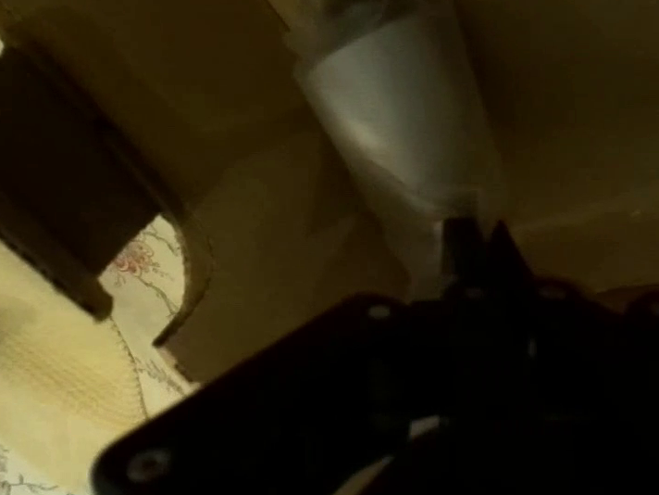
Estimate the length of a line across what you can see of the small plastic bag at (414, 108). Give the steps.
True size ~ 3.9 cm
Edges: (339, 150), (474, 77)
Size in pixels = sqrt((474 - 339)**2 + (150 - 77)**2) = 153 px
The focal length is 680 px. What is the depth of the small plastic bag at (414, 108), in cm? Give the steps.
Depth = focal length * true size / size in pixels = 680 * 3.9 / 153 = 17.3 cm
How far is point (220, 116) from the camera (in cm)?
18.2
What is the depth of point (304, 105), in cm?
20.5
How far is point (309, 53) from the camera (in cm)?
17.0
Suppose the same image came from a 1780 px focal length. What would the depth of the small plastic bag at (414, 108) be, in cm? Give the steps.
Depth = focal length * true size / size in pixels = 1780 * 3.9 / 153 = 45.4 cm
